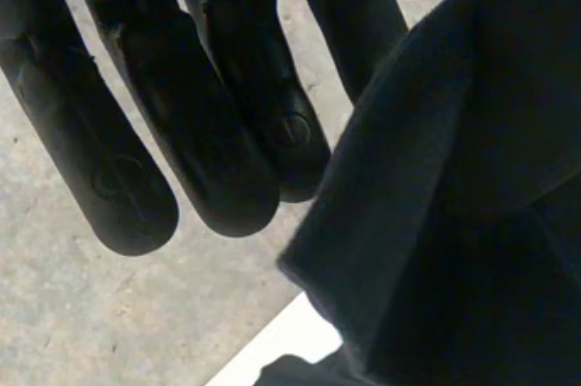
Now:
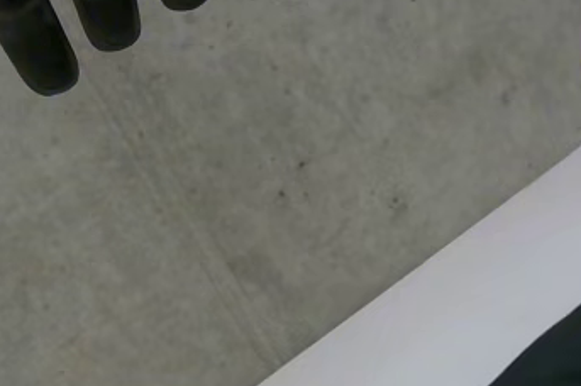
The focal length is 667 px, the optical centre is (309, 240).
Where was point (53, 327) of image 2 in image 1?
[108, 273]
